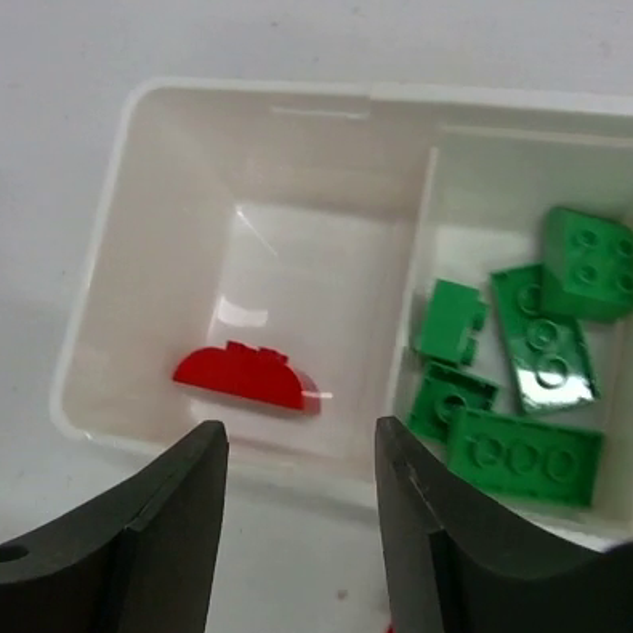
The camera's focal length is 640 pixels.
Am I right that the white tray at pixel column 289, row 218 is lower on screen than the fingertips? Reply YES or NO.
NO
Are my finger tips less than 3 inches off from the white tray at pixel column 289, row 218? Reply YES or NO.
NO
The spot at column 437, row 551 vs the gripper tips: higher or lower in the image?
lower
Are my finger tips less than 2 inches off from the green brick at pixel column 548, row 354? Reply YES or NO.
NO
